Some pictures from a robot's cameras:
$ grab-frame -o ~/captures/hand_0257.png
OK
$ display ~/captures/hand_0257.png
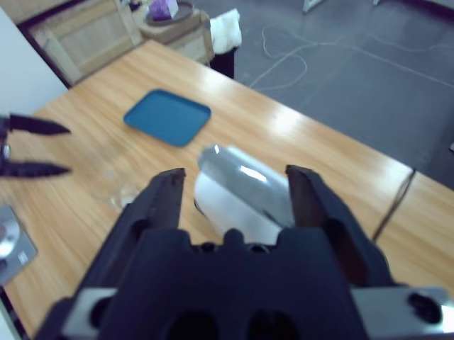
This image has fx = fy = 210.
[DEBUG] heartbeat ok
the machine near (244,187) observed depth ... 261 mm
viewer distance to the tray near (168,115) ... 633 mm
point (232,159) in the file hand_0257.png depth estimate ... 281 mm
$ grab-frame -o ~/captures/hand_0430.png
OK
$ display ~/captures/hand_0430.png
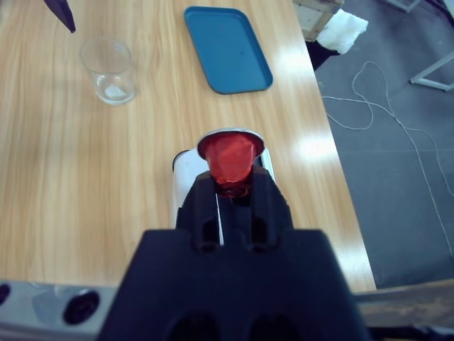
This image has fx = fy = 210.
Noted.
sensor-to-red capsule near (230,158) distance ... 102 mm
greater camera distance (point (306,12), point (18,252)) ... Point (306,12)
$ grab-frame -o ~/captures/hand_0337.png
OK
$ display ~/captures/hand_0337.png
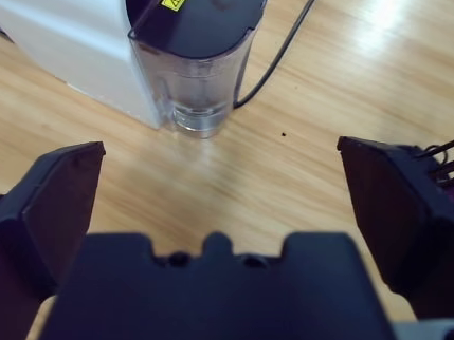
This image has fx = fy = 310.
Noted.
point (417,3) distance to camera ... 430 mm
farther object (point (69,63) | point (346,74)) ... Point (346,74)
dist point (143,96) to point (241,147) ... 132 mm
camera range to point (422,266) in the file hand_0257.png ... 403 mm
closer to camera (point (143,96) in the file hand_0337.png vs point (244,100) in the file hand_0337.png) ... Point (143,96) in the file hand_0337.png
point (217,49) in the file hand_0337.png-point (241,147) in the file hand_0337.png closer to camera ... Point (217,49) in the file hand_0337.png
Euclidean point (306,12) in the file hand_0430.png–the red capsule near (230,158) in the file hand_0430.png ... 1365 mm
